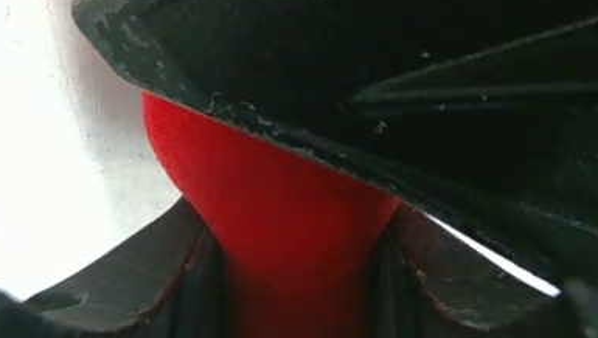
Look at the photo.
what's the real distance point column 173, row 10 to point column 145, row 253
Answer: 3.5 centimetres
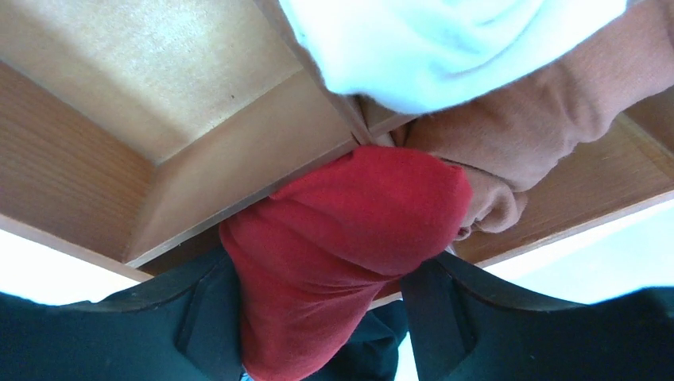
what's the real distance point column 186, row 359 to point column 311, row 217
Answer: 4.3 centimetres
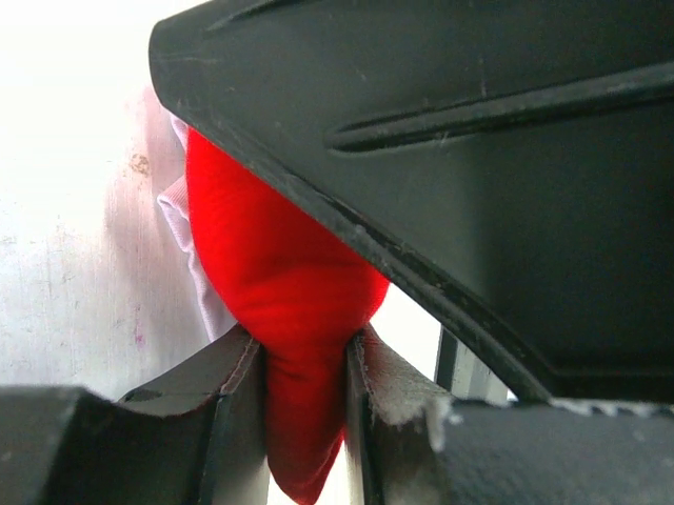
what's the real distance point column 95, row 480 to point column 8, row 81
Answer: 8.1 centimetres
